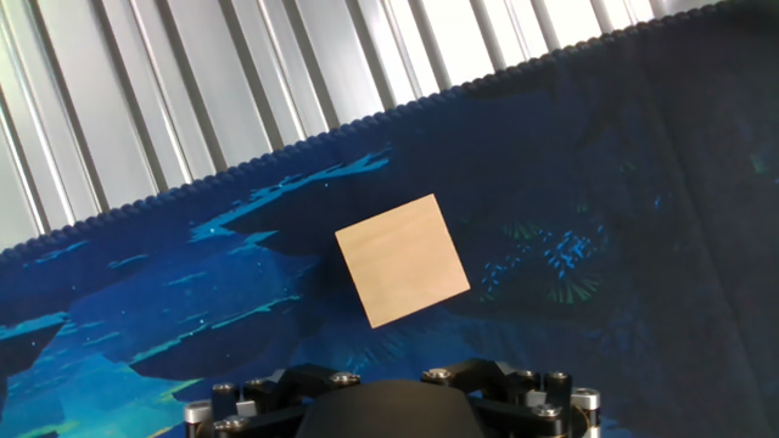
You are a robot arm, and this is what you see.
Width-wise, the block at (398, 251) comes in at 0.060 metres.
